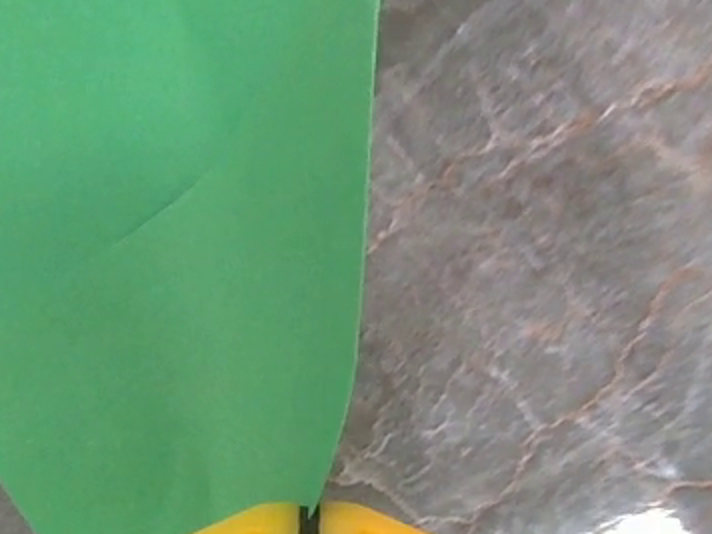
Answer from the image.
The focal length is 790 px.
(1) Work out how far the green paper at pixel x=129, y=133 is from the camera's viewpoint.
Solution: About 11.2 centimetres from the camera.
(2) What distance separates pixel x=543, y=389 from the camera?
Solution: Estimated at 12.3 centimetres.
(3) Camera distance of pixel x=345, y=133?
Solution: Somewhere near 11.8 centimetres.
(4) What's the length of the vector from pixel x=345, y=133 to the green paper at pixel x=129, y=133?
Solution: 3.2 centimetres or so.
